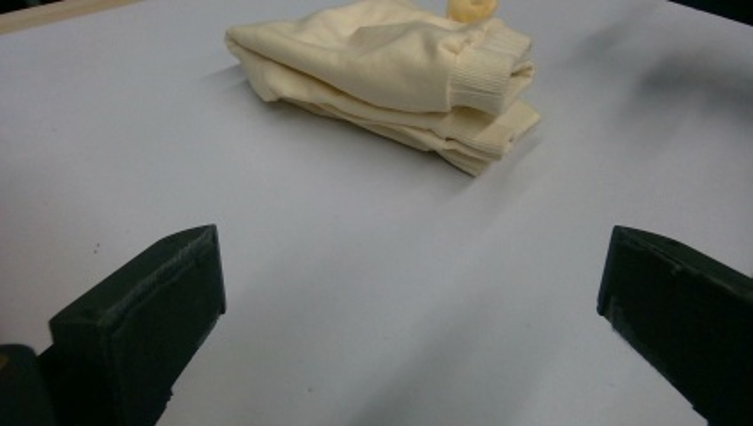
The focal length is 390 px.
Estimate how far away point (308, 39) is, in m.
0.256
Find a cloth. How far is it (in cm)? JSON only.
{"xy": [391, 68], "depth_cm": 20.1}
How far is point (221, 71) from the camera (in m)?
0.298
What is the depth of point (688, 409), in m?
0.162
